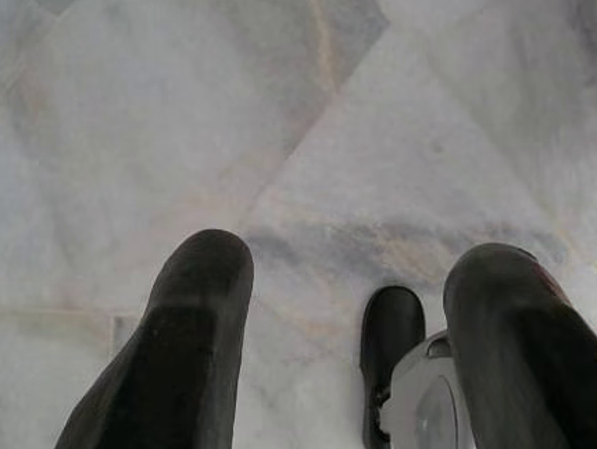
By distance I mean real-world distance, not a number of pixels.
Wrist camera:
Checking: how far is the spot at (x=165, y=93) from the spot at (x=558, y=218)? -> 48.4 centimeters
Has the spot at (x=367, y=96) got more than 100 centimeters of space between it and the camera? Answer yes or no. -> No
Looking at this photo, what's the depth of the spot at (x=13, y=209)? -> 68.7 centimeters
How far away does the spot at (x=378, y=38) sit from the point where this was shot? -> 67.8 centimeters
